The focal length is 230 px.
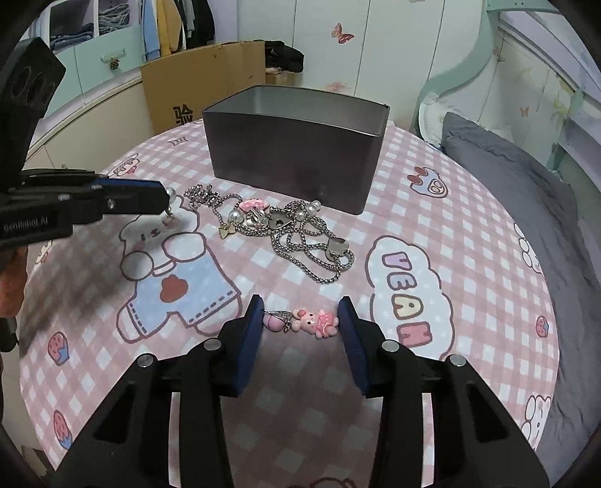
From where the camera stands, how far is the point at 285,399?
9.4 cm

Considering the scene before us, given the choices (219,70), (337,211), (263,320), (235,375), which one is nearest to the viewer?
(235,375)

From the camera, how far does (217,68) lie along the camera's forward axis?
55.9 centimetres

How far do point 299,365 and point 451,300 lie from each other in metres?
0.108

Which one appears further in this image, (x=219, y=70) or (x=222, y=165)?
(x=219, y=70)

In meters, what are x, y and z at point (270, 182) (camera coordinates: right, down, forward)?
(-0.024, -0.050, 0.183)

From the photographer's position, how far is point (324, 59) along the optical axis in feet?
3.267

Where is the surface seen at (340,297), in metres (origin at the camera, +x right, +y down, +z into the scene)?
(0.024, 0.031, 0.131)

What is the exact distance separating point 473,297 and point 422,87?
1355 millimetres

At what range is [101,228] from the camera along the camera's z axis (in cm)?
15.6

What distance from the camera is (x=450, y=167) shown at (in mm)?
246

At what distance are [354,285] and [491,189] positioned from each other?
81.3 centimetres

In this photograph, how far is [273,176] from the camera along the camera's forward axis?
17.7 centimetres

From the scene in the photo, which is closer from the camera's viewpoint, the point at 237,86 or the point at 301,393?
the point at 301,393

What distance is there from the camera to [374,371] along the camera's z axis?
0.222ft

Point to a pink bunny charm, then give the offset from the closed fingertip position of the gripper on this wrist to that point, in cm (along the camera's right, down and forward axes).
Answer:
(314,321), offset (0.7, 0.5, -0.9)

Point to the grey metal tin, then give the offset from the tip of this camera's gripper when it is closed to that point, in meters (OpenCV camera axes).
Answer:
[293, 150], offset (-0.005, -0.102, 0.024)

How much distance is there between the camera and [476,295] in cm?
13.1

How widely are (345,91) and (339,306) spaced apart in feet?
4.531

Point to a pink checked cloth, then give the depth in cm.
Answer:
(451, 225), 17.5 cm
